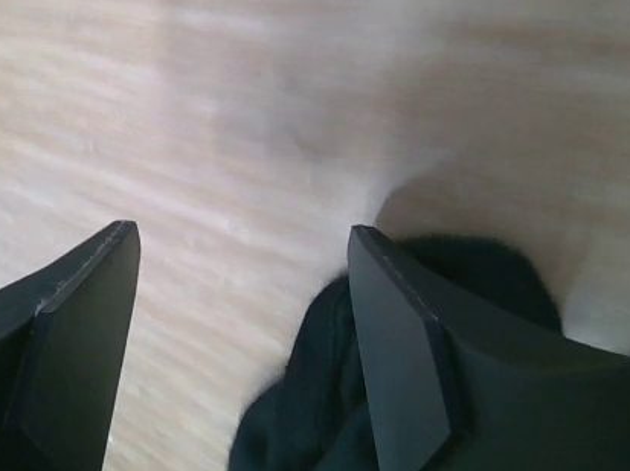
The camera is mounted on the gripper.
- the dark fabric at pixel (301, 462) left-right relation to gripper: right
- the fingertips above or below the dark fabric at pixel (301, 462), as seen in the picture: above
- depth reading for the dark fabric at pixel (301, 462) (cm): 17.9
